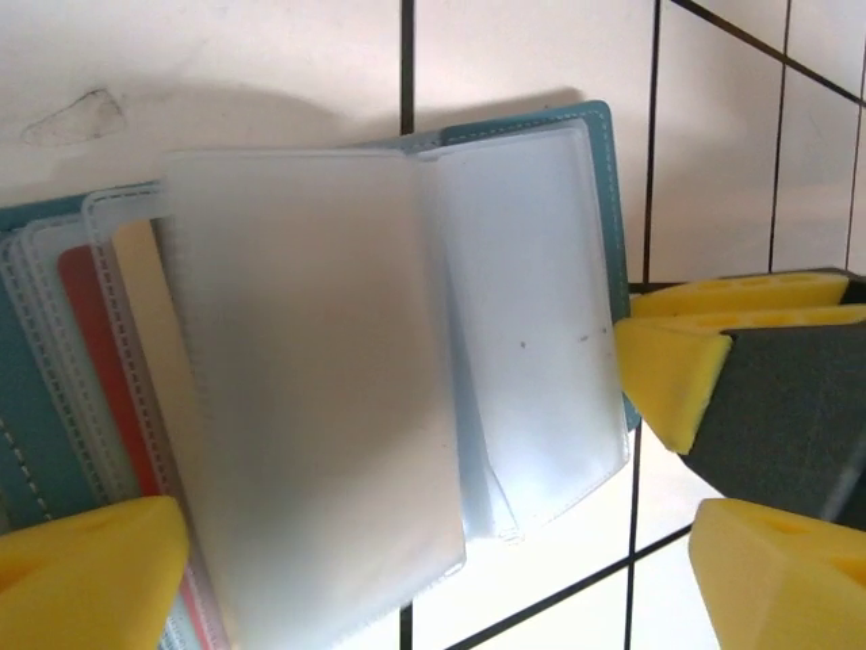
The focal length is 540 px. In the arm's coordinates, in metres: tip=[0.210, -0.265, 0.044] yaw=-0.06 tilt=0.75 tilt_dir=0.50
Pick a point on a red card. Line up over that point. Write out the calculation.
Red card: pixel (108, 352)
Spot straight below the gripper: (380, 490)
Gap right in the picture ≈ -0.045 m
Gap up in the picture ≈ 0.030 m
Picture right, in the arm's axes = (cos(yaw), sin(yaw)) = (cos(-0.06), sin(-0.06)) = (0.998, -0.060)
Picture up, in the arm's axes = (-sin(yaw), cos(yaw)) = (0.060, 0.998)
Move = gap right × picture right + gap up × picture up = -0.045 × (0.998, -0.060) + 0.030 × (0.060, 0.998) = (-0.043, 0.033) m
Goal = tip + move = (0.210, -0.265) + (-0.043, 0.033) = (0.167, -0.232) m
Distance to move = √((-0.043)² + 0.033²) = 0.054 m
Lined up before the move (within 0.02 m)? 0.054 ≥ 0.02, so no
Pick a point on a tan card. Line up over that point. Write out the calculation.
Tan card: pixel (140, 312)
Spot straight below the gripper: (380, 490)
Gap right in the picture ≈ -0.040 m
Gap up in the picture ≈ 0.038 m
Picture right, in the arm's axes = (cos(yaw), sin(yaw)) = (cos(-0.06), sin(-0.06)) = (0.998, -0.060)
Picture up, in the arm's axes = (-sin(yaw), cos(yaw)) = (0.060, 0.998)
Move = gap right × picture right + gap up × picture up = -0.040 × (0.998, -0.060) + 0.038 × (0.060, 0.998) = (-0.038, 0.040) m
Goal = tip + move = (0.210, -0.265) + (-0.038, 0.040) = (0.172, -0.225) m
Distance to move = √((-0.038)² + 0.040²) = 0.055 m
Lined up before the move (within 0.02 m)? 0.055 ≥ 0.02, so no
